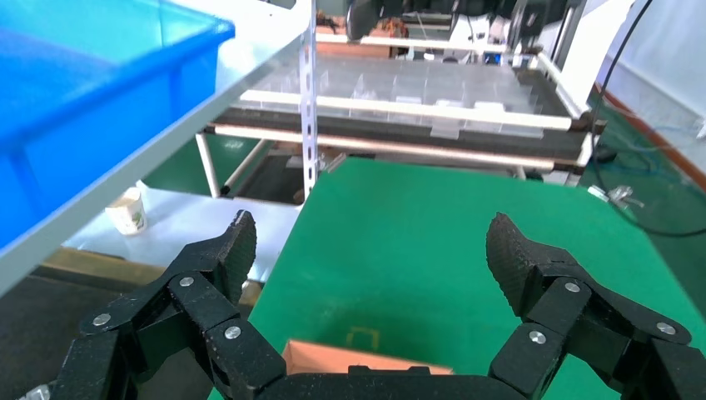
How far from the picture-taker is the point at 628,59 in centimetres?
289.5

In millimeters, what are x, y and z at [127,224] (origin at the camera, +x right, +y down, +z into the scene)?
(-445, 40, 708)

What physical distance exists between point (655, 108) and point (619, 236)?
8.916 feet

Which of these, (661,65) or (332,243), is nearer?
(332,243)

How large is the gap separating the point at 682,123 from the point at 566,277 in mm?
3118

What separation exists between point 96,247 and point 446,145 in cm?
81.5

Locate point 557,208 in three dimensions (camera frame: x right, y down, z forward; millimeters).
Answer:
(380, 8, 673)

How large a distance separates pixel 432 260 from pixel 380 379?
50.5cm

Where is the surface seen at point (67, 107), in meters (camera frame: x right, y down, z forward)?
(-0.143, -0.048, 0.179)

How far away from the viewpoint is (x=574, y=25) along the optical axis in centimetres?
146.1

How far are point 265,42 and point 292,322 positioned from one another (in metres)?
0.373

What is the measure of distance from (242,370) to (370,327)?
406 mm

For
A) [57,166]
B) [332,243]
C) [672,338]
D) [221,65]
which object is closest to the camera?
[672,338]

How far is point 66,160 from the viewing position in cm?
19.0

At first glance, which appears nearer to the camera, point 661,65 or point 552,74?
point 552,74

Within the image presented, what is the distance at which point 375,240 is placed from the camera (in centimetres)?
58.8

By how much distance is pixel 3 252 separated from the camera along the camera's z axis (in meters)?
0.170

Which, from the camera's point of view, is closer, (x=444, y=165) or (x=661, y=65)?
(x=444, y=165)

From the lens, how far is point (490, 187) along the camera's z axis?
72.3 cm

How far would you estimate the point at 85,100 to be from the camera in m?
0.188

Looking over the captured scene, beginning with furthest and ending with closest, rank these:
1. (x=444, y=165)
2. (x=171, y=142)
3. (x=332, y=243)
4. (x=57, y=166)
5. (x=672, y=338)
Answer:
1. (x=444, y=165)
2. (x=332, y=243)
3. (x=171, y=142)
4. (x=57, y=166)
5. (x=672, y=338)

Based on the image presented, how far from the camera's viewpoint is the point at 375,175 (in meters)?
0.742

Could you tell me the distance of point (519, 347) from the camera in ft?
0.264
